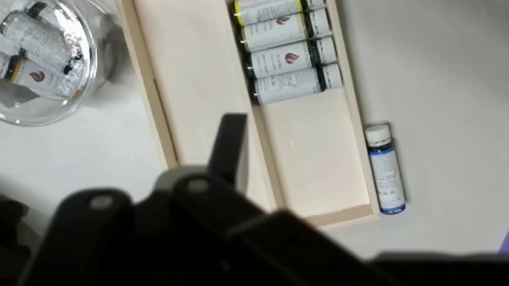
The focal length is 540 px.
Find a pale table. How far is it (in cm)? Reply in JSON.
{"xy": [456, 101], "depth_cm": 49.4}
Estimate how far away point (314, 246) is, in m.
0.089
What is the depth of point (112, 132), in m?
0.510
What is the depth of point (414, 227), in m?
0.514
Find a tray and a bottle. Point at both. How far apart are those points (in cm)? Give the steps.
Tray: pixel (180, 50), depth ≈ 49.5 cm
Bottle: pixel (387, 175), depth ≈ 50.3 cm
Gap across the image ≈ 22.2 cm
Depth gap = 50.3 - 49.5 = 0.8 cm
Distance = sqrt(gap across the image^2 + depth gap^2) = sqrt(22.2^2 + 0.8^2) = 22.2 cm
